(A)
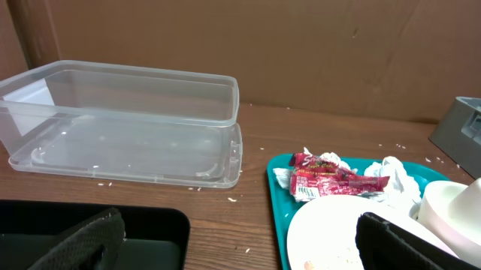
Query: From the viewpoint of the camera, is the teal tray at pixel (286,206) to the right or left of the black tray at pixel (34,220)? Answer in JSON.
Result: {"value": "right"}
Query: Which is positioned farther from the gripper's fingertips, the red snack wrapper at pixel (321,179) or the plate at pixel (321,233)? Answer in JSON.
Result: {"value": "red snack wrapper"}
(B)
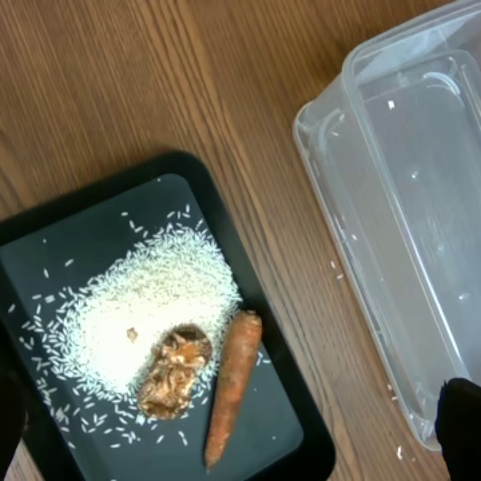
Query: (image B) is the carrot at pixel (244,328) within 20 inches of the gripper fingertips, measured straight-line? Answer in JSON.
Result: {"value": true}
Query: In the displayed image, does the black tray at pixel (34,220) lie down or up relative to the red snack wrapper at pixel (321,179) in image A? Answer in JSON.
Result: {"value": "down"}
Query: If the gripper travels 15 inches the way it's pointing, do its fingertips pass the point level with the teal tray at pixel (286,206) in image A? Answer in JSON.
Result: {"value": true}
